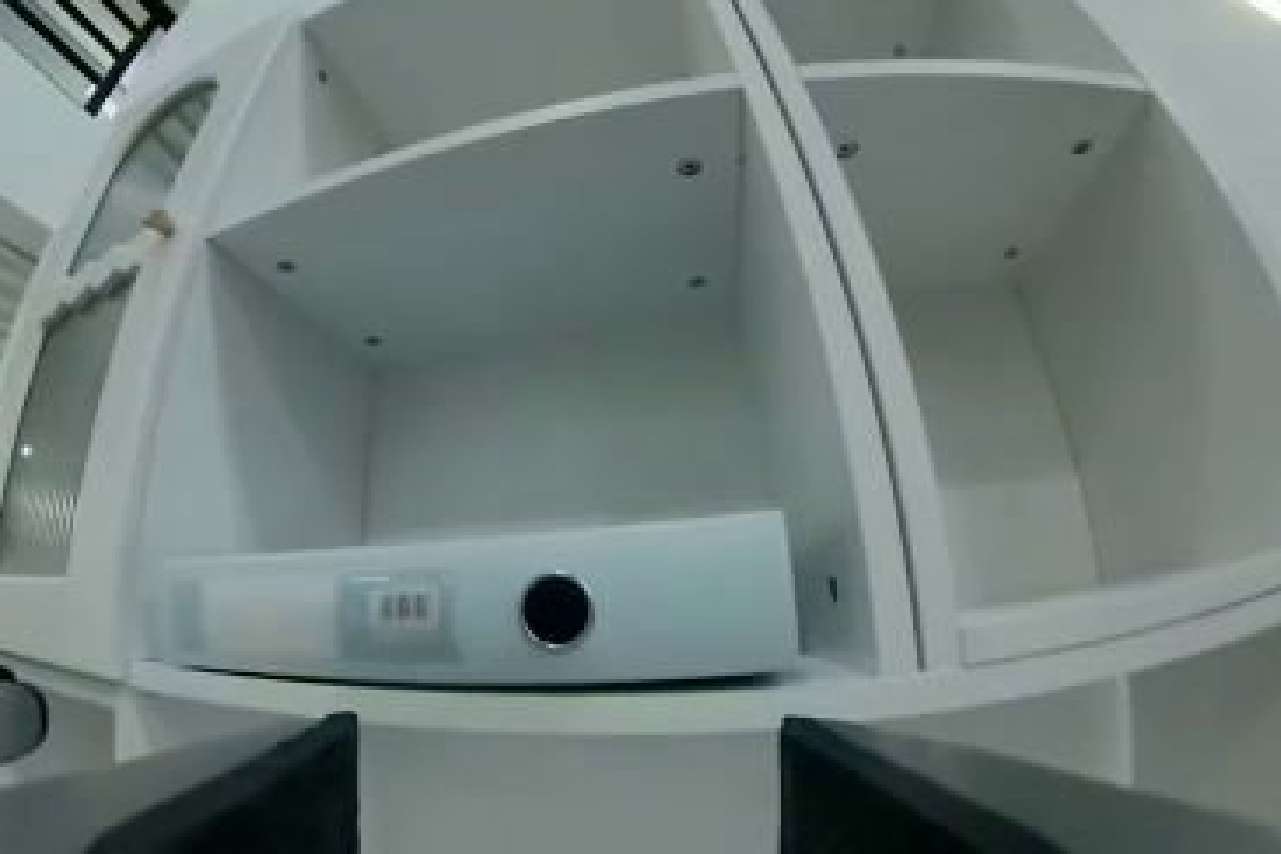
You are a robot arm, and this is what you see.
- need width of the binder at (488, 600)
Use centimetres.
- About 6.2 cm, judging by the image.
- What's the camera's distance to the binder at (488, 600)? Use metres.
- 0.201 m.
